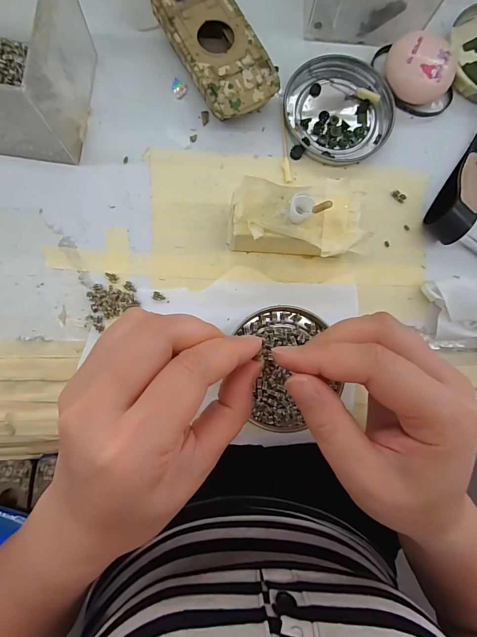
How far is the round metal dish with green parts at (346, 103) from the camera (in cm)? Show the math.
Edges: (283, 110), (396, 110)
True size ≈ 8.2 cm
Apparent size = 396 − 283 = 113 px
Focal length ≈ 340 px
Distance from the camera = focal length × true size / apparent size = 340 × 8.2 / 113 = 24.7 cm
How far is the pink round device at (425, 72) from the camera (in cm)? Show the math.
Edges: (420, 30), (420, 105)
True size ≈ 5.3 cm
Apparent size = 105 − 30 = 75 px
Distance from the camera = focal length × true size / apparent size = 340 × 5.3 / 75 = 24.0 cm
